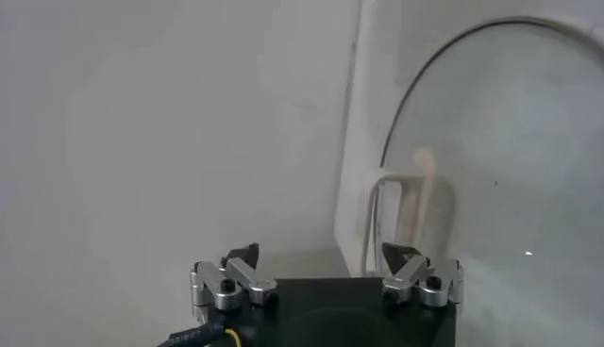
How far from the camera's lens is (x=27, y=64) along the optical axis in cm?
51.1

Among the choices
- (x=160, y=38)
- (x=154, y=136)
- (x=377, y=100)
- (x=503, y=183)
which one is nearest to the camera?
(x=503, y=183)

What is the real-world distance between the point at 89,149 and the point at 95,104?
0.277 feet

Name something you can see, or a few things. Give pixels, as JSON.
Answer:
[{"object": "handle", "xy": [406, 192]}]

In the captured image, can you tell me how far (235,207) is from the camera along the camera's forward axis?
2.051 feet

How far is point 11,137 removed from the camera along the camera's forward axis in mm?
543

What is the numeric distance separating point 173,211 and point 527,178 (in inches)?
23.10

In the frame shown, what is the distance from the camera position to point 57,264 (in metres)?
0.625

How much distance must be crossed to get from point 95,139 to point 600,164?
66.1 centimetres

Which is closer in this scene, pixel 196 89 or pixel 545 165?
pixel 545 165

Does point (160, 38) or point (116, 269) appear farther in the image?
point (116, 269)

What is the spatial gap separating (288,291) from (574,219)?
0.143 m

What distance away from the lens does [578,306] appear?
14.2cm

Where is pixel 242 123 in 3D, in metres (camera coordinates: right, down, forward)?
(-0.111, -0.103, 0.576)

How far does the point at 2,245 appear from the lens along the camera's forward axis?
23.70 inches

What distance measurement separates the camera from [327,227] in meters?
0.662

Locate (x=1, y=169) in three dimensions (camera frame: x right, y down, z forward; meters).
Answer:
(-0.543, -0.017, 0.558)

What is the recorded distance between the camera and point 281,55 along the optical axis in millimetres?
548
